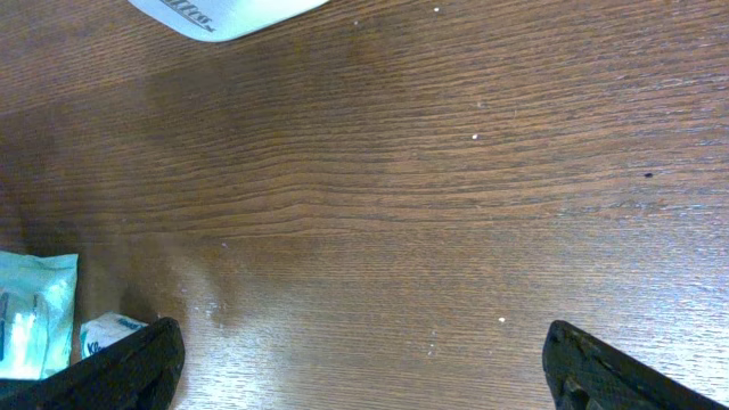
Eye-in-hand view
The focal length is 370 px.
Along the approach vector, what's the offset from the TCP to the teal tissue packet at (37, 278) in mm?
Looks like 143 millimeters.
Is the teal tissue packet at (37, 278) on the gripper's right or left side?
Left!
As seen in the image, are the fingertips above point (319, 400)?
Yes.
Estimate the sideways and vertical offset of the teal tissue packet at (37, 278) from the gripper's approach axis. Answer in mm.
Go 234 millimeters to the left and 87 millimeters down.
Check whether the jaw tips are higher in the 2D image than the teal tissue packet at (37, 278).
No.
